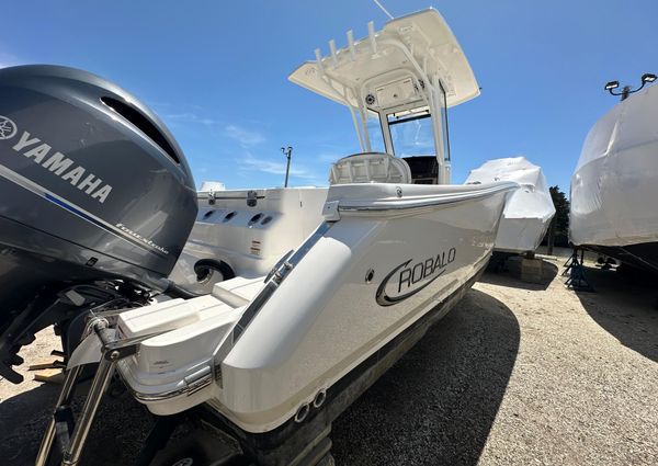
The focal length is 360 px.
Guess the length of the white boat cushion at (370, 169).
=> 3.0 ft.
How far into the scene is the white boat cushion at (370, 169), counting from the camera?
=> 14.2 ft.
